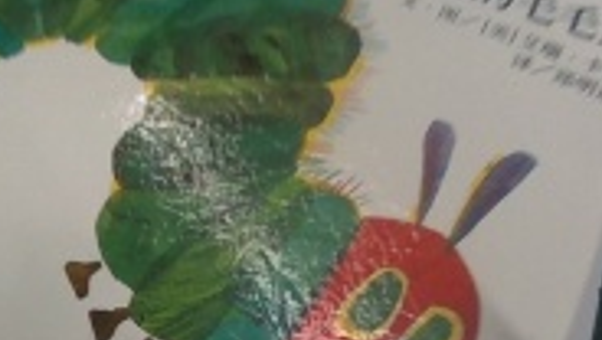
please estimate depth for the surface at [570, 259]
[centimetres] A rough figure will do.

approx. 12 centimetres

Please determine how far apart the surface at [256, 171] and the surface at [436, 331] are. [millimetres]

approx. 42 millimetres

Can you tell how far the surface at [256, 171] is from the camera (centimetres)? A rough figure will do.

approx. 13 centimetres

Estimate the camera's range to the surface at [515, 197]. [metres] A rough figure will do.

approx. 0.13 metres

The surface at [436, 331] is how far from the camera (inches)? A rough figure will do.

approx. 5 inches

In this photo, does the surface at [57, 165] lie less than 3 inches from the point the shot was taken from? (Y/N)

N

